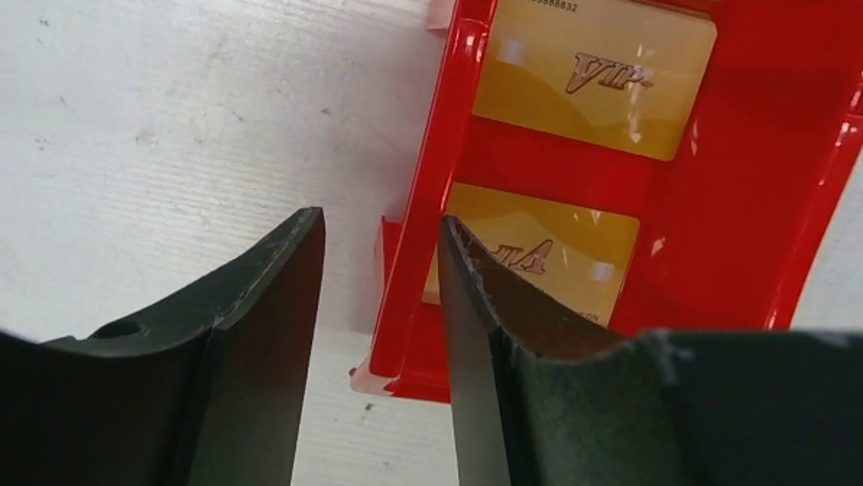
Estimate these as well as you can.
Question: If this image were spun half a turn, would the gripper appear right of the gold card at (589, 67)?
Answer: yes

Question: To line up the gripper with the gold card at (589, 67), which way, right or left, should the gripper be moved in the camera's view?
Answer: right

